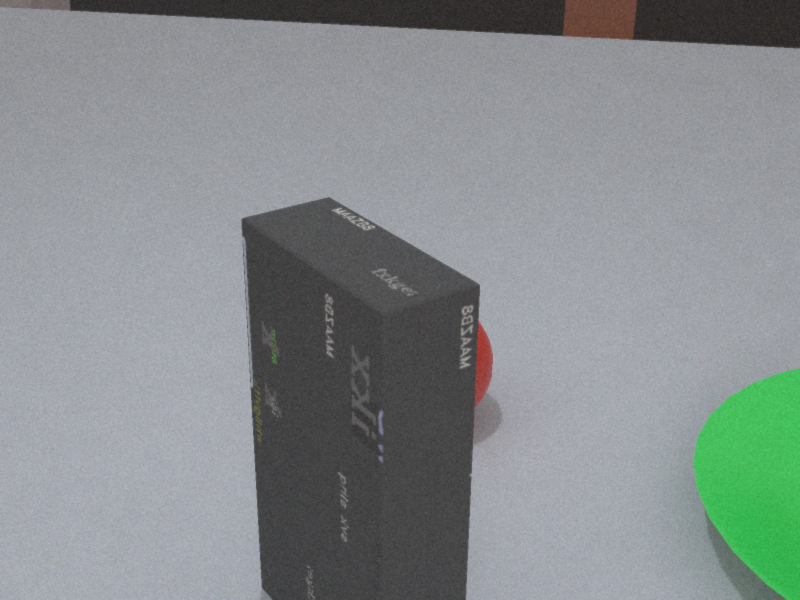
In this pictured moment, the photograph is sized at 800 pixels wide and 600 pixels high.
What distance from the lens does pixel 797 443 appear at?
1.895 feet

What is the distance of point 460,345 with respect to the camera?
37.5 centimetres

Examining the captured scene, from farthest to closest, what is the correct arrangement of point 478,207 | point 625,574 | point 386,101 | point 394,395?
point 386,101
point 478,207
point 625,574
point 394,395

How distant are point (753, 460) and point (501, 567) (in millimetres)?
141

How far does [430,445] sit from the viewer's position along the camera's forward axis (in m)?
0.385

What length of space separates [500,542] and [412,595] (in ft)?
0.393

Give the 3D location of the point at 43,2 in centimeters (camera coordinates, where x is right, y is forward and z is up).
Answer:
(-71.5, 233.1, 59.7)

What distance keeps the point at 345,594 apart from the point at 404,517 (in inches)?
2.05

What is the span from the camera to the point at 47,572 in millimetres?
500

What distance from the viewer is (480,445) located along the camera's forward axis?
0.590m

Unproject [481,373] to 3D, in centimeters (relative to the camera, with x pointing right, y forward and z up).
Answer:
(4.1, 58.1, -3.7)

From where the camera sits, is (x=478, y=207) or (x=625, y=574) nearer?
(x=625, y=574)

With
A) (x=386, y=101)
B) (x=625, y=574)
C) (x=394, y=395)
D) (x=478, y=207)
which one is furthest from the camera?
(x=386, y=101)

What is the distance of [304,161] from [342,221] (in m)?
0.561

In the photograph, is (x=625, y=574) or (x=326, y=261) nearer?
(x=326, y=261)

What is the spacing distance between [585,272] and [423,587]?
402mm

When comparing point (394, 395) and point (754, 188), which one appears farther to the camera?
point (754, 188)

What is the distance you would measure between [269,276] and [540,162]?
591 mm

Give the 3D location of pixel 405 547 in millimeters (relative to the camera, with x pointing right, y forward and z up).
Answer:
(2, 397, -84)

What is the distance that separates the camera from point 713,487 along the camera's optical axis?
1.715 ft

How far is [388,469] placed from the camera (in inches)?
14.85

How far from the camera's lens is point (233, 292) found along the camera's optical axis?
0.744 meters

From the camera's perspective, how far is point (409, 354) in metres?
0.363
